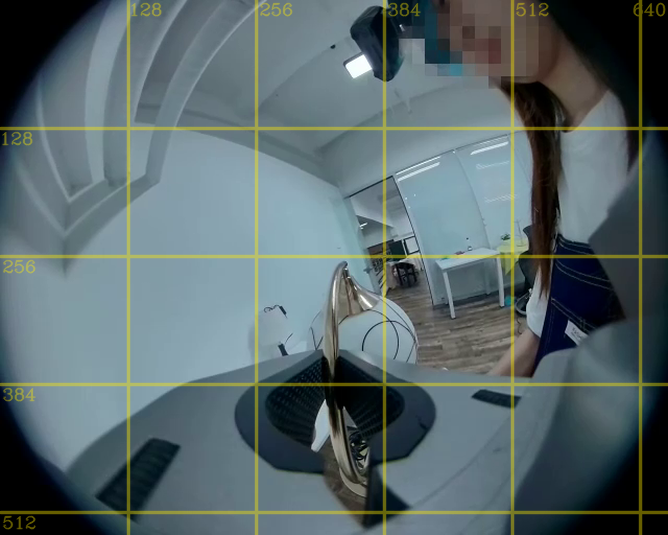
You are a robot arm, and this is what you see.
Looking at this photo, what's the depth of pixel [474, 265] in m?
2.00
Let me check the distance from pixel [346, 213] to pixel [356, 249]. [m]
0.65
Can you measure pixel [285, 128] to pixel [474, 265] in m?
3.65
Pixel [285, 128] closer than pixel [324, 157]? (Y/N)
Y
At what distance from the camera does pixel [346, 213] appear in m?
2.62
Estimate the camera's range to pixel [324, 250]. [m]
1.75
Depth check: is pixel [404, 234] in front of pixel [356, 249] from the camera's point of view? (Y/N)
N
